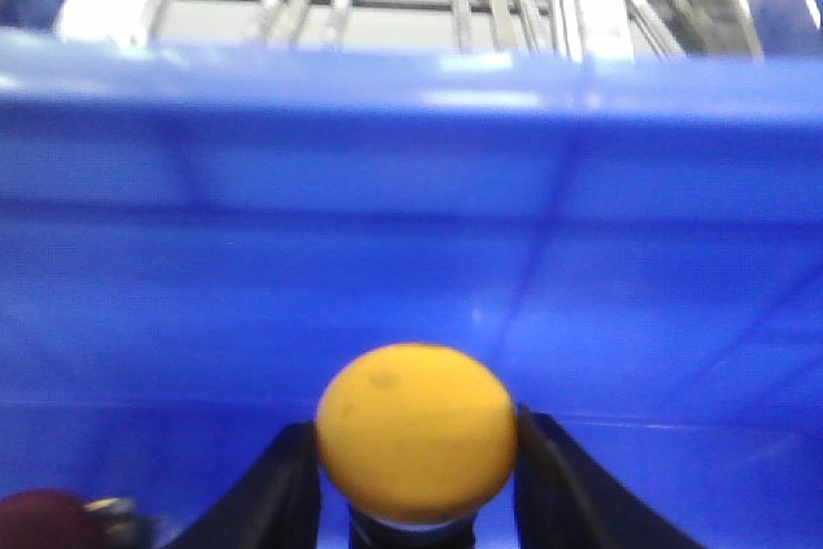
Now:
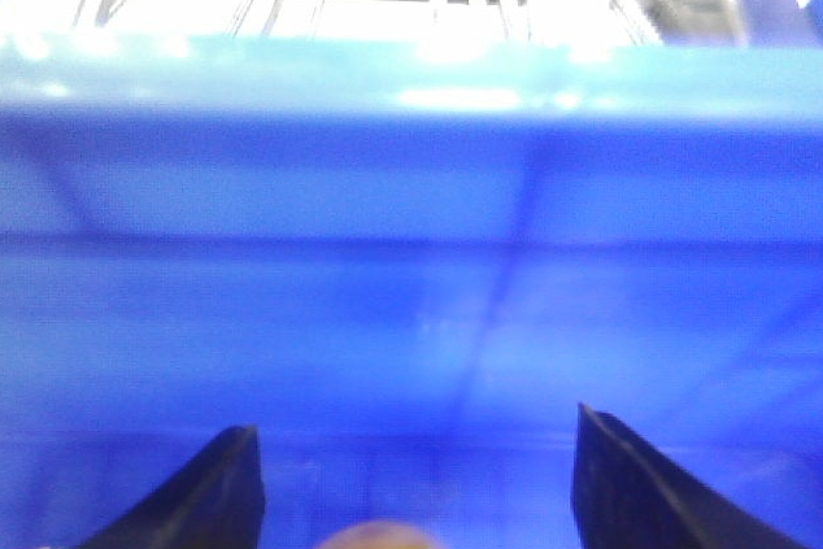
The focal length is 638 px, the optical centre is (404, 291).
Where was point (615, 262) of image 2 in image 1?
[631, 240]
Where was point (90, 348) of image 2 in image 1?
[170, 314]
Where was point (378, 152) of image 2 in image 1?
[437, 139]
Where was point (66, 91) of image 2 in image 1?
[201, 89]
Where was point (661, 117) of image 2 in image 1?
[669, 112]
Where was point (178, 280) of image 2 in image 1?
[258, 251]
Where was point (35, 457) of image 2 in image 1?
[103, 421]
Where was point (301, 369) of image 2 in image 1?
[350, 338]
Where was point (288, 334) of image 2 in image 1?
[343, 303]
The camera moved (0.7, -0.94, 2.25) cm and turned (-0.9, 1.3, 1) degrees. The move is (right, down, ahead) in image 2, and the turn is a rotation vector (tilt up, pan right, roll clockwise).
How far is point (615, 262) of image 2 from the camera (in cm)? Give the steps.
In image 1: (631, 240)
Lens distortion: small
With the camera's turn undone = (631, 240) rotated by (0.9, -1.3, -1) degrees = (614, 227)
Disparity in y = 227 - 262 = -35 px
Pixels from centre = 227 - 291 = -64 px
Depth = (focal length * move down - pixels from centre * move ahead) / disparity = (638 * (-0.94) - (-64) * 2.25) / (-35) = (-599.72 - (-144)) / (-35) = -455.72 / (-35) = 13.0 cm
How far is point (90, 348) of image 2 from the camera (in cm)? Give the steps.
In image 1: (170, 314)
Lens distortion: small
With the camera's turn undone = (170, 314) rotated by (0.9, -1.3, -1) degrees = (154, 308)
Disparity in x = 154 - 90 = 64 px
Pixels from centre = 154 - 404 = -250 px
Depth = (focal length * move right - pixels from centre * move ahead) / disparity = (638 * 0.7 - (-250) * 2.25) / 64 = (446.6 - (-562.5)) / 64 = 1009.1 / 64 = 15.8 cm
